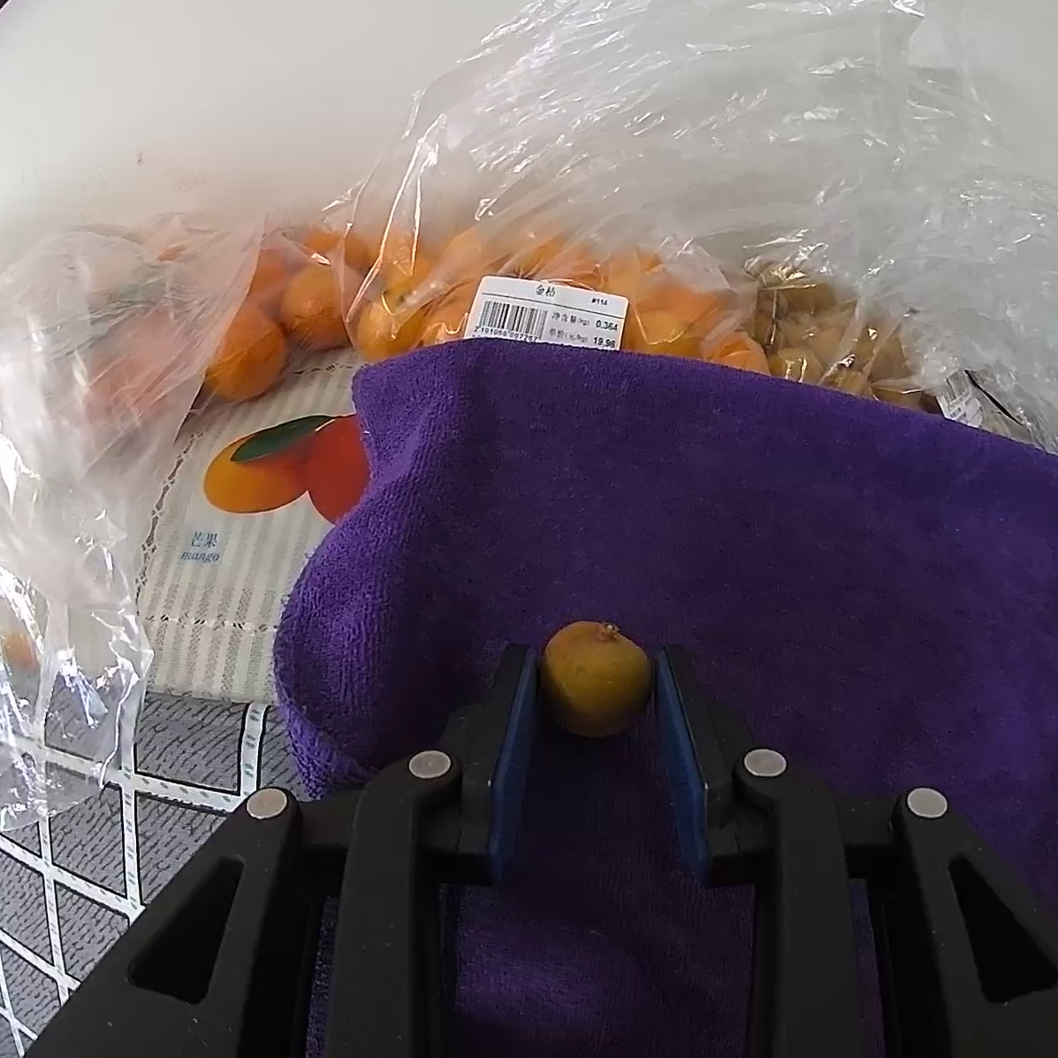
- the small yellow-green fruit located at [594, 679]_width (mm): 25
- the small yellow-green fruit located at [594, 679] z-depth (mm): 109
